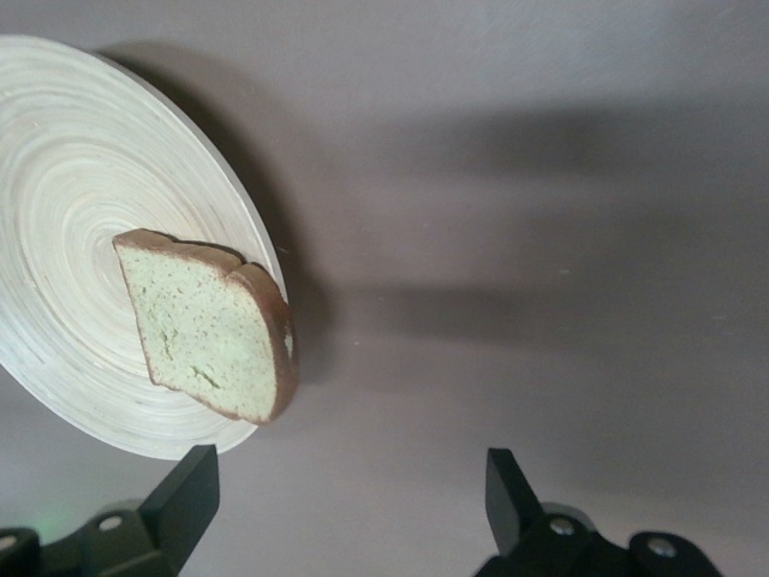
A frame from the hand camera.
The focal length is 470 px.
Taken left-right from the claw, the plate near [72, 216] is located 21.3 cm to the left.
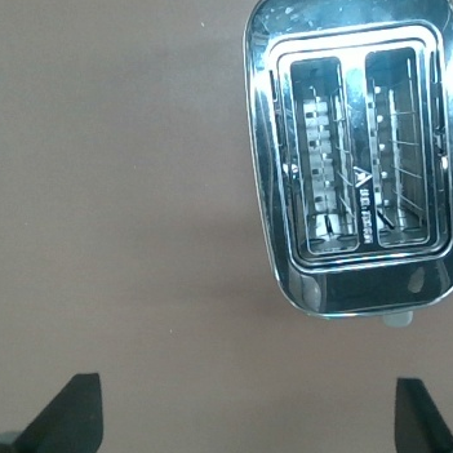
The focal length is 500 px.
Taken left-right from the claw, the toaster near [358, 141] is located 6.5 cm to the right.
